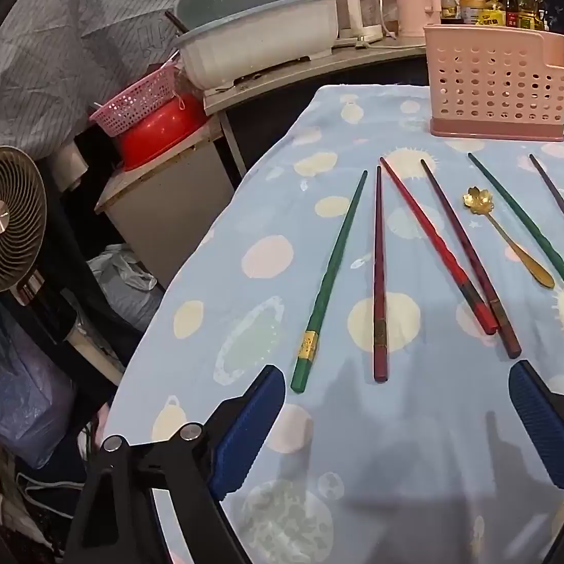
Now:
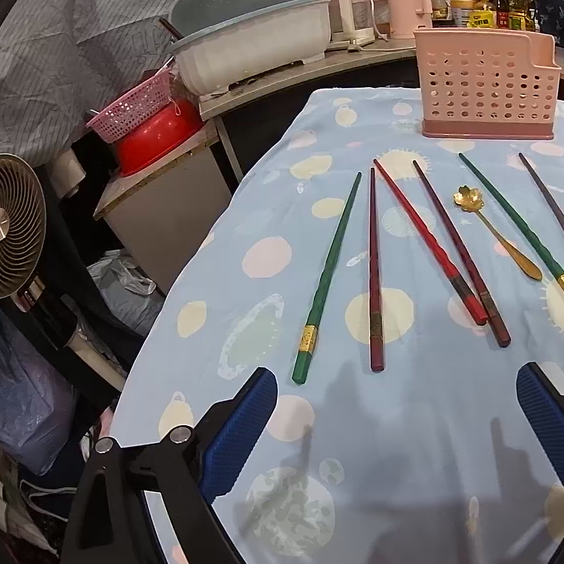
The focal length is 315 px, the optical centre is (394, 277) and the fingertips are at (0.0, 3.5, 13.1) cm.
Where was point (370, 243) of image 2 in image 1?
[375, 245]
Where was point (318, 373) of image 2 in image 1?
[318, 381]
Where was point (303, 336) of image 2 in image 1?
[302, 342]
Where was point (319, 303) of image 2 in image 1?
[320, 307]
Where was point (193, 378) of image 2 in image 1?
[188, 381]
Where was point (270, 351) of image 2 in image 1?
[268, 356]
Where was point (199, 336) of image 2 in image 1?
[195, 338]
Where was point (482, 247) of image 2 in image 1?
[492, 252]
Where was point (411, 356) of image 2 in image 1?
[416, 365]
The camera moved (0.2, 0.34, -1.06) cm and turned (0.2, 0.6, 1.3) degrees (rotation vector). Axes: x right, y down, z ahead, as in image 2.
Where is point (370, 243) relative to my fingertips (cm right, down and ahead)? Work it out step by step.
Same point in image 1: (375, 245)
Lens distortion: small
Corrected for the turn = (375, 245) rotated by (-0.2, -0.6, -1.3) degrees = (371, 247)
Parallax in y = 247 - 243 = 4 px, too small to triangulate
Depth: about 25.3 cm
Right of the camera = (x - centre x) * depth / focal length = (370 - 394) * 25.3 / 315 = -1.9 cm
Down from the camera = (y - centre y) * depth / focal length = (243 - 277) * 25.3 / 315 = -2.7 cm
From the fingertips = (right, down, depth) - fingertips = (-1.9, -2.7, 25.3) - (0.0, 3.5, 13.1) = (-1.9, -6.2, 12.2) cm
Would the fingertips close on that exact spot? no
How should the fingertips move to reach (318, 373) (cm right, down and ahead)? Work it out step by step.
Same point in image 1: (318, 381)
Lens distortion: too large to triangulate
Depth: about 18.0 cm
Right of the camera: about -4.5 cm
Down from the camera: about 5.8 cm
From the fingertips = (right, down, depth) - fingertips = (-4.5, 5.8, 18.0) - (0.0, 3.5, 13.1) = (-4.5, 2.3, 4.9) cm
Would the fingertips close on that exact spot? no
